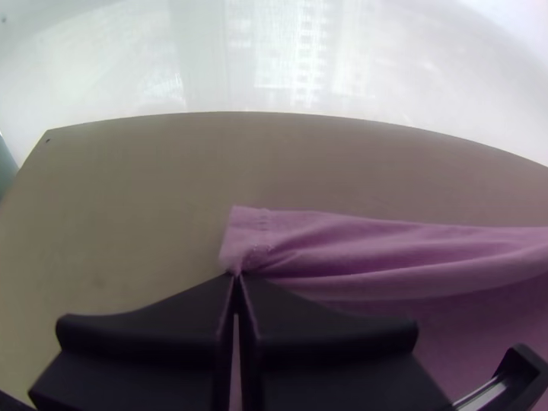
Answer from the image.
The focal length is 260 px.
A straight line from the spot at [30, 74] to the stitched hem at [259, 232] would be 54.4 centimeters long.
The camera is separated from the stitched hem at [259, 232] by 17.3 centimeters.
Of the spot at [89, 152] and the spot at [30, 74], the shallower in depth is the spot at [89, 152].
Of the two, the spot at [339, 162] and the spot at [65, 244], the farther is the spot at [339, 162].
The 3D distance between the spot at [65, 244] and the spot at [78, 206] comes to 3.8 centimeters.
